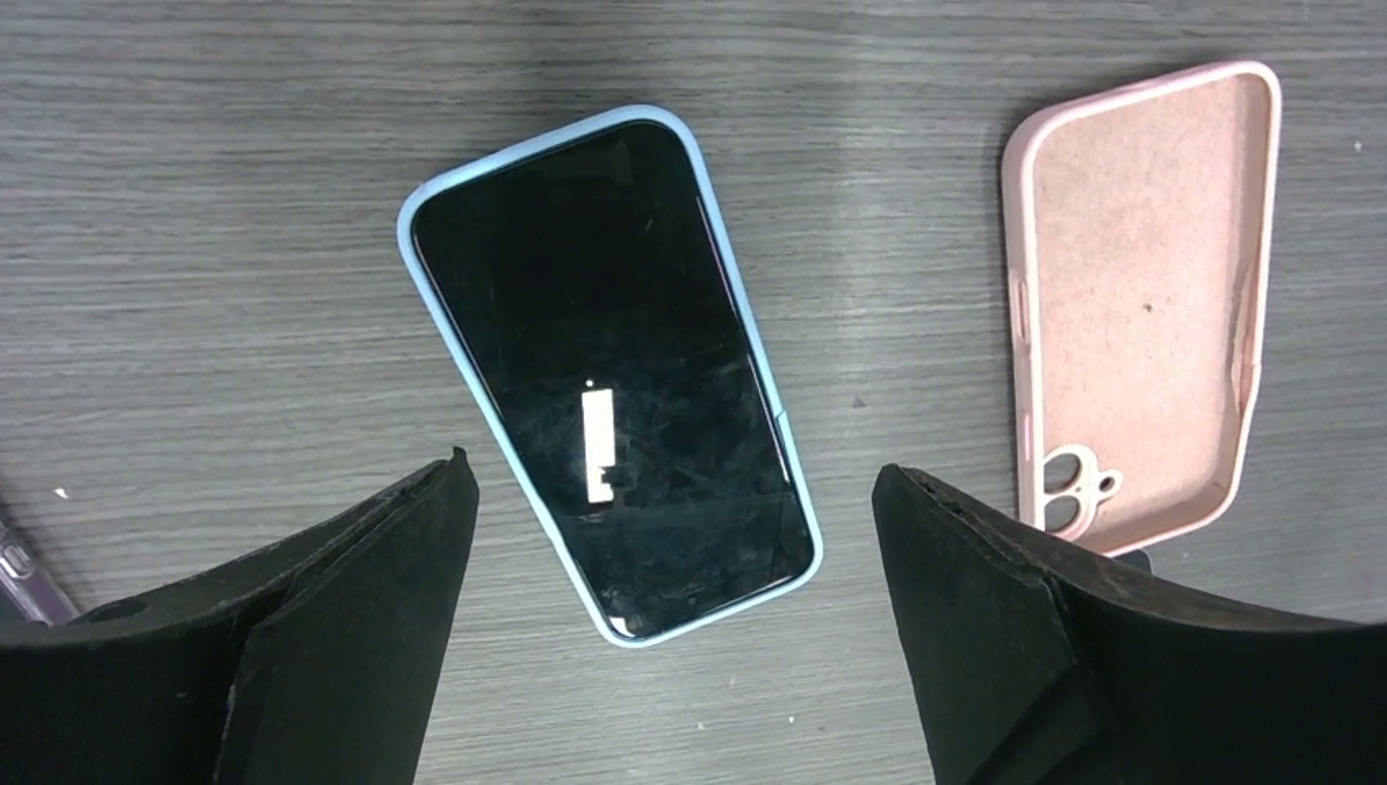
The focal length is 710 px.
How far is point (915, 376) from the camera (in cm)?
21.5
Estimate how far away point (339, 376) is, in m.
0.19
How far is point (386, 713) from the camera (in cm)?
10.5
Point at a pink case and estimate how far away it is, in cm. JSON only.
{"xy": [1139, 167], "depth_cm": 19.7}
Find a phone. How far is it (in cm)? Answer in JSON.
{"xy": [565, 249], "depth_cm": 17.4}
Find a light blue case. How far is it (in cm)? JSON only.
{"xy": [633, 113], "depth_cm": 16.4}
